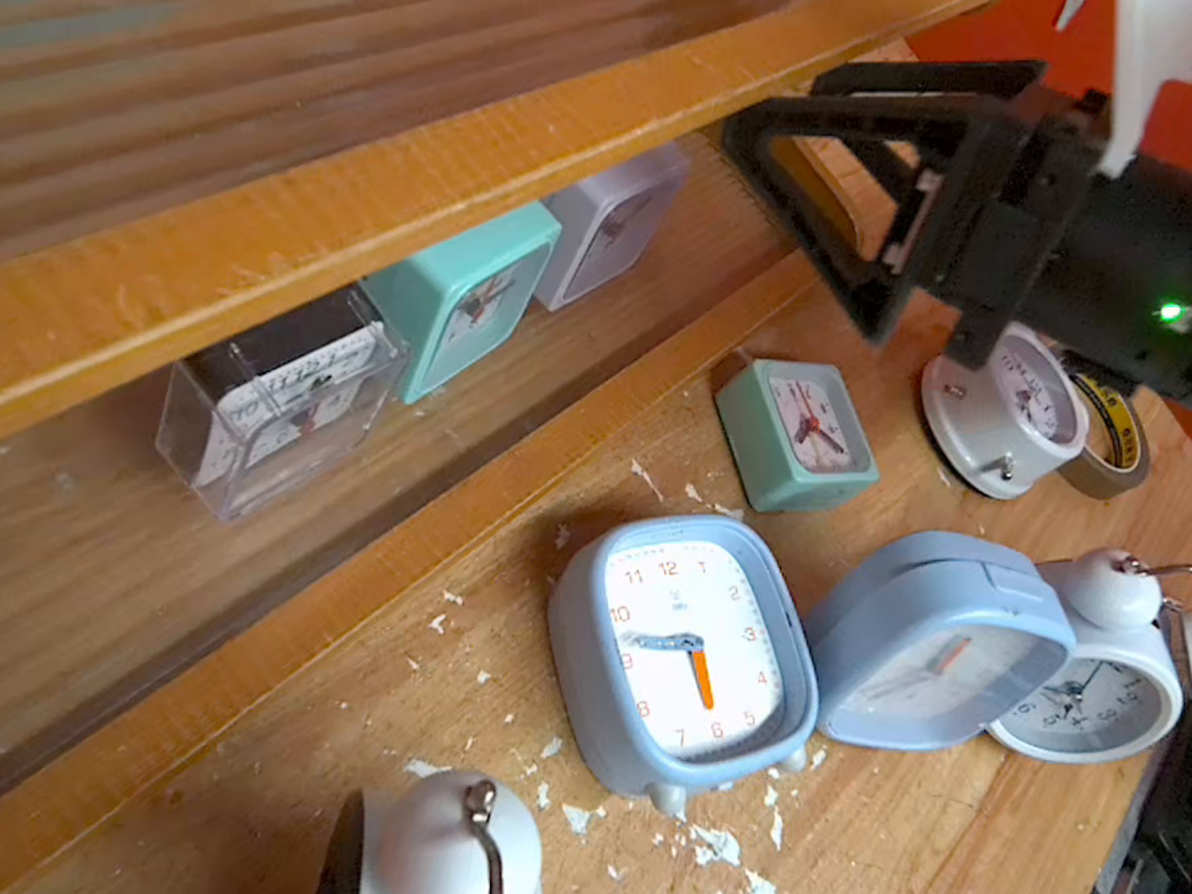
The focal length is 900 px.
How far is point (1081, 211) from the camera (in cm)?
24.3
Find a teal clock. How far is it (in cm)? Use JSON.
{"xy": [788, 410], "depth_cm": 41.4}
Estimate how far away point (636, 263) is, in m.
0.438
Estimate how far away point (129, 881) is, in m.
0.241
